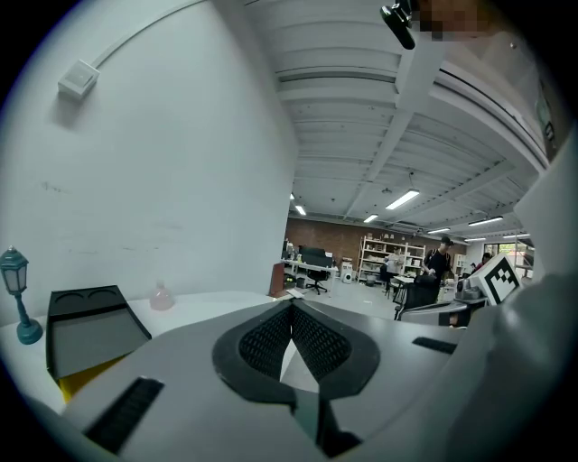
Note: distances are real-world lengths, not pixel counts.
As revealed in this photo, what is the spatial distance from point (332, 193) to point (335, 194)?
0.089 m

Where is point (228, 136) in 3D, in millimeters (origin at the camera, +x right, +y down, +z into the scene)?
(-337, -539, 616)

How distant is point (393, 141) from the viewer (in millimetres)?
1249

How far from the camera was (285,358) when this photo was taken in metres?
0.277

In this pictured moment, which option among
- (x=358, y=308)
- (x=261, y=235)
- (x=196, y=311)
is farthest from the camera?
(x=358, y=308)

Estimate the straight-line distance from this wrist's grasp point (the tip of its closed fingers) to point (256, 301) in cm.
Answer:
53.5

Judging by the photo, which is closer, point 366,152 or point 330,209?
point 366,152

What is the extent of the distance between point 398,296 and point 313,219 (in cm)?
390.0

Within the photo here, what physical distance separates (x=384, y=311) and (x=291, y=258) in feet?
9.500

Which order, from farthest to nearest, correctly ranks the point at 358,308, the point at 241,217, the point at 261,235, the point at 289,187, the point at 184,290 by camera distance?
the point at 358,308
the point at 289,187
the point at 261,235
the point at 241,217
the point at 184,290

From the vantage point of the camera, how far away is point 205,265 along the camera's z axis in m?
0.627

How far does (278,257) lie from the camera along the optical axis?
5.884ft

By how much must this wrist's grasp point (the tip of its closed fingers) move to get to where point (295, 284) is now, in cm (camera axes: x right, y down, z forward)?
(18.3, 140.0, 361.7)

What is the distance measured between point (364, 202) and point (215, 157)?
13.793 feet

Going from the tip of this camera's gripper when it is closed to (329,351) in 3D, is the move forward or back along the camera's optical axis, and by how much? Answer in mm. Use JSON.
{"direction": "back", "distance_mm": 45}

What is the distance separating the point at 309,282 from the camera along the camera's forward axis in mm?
4146

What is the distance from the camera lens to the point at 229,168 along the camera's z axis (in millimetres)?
696

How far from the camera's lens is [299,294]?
151.0 centimetres

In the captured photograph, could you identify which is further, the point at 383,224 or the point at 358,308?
the point at 383,224

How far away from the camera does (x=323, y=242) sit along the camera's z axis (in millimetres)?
4988

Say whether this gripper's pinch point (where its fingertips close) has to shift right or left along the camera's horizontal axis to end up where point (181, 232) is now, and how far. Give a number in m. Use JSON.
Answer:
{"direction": "left", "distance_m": 0.456}

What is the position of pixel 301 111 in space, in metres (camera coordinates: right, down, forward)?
(0.151, -1.533, 1.344)

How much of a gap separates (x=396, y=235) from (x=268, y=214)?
218.96 inches

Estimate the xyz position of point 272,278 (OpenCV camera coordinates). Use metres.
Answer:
(-0.208, 0.553, 1.628)

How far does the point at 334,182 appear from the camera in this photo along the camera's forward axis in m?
3.158

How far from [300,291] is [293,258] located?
7.925 ft

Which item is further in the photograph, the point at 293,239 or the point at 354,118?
the point at 293,239
